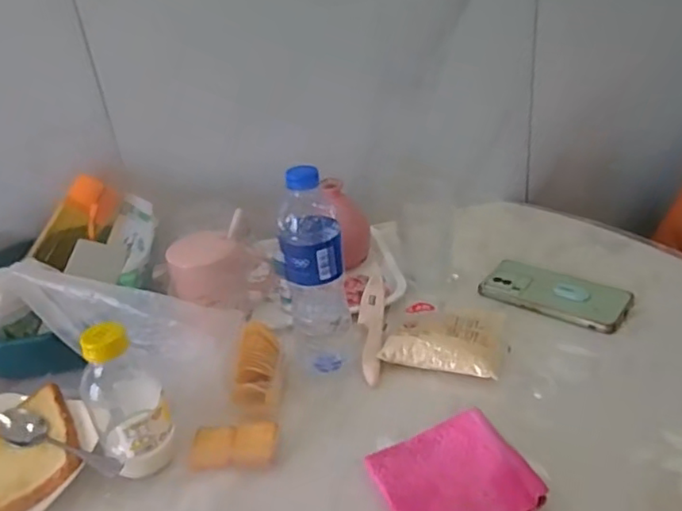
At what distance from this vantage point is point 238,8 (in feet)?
2.57

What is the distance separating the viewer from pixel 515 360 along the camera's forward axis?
0.63 metres

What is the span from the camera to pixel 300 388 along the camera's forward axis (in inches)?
24.59

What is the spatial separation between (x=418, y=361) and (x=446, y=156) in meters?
0.36

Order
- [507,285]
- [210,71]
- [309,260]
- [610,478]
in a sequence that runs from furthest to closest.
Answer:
[210,71], [507,285], [309,260], [610,478]

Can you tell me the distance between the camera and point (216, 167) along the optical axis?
2.795 feet

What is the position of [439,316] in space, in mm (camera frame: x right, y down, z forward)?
(108, 68, 669)

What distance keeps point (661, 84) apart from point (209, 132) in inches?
26.06

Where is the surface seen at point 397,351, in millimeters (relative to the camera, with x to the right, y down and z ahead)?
(60, 101, 639)

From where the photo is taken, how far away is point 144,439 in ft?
1.74

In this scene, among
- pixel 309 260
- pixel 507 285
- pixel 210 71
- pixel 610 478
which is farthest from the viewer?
pixel 210 71

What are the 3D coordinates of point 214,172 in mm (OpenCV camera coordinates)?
(-177, -116, 853)

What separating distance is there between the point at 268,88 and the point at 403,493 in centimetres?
55.9

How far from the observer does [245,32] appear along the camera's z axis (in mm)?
799

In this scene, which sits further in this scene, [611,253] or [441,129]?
[441,129]

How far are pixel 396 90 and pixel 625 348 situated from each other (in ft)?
1.46

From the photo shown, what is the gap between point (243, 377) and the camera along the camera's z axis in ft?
2.00

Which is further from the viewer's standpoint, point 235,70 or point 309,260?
point 235,70

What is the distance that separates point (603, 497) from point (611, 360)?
6.92 inches

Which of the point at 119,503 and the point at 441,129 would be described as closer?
the point at 119,503

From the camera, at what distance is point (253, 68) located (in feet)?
2.69

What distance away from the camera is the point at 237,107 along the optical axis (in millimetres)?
835

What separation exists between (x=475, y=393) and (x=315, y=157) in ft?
1.39
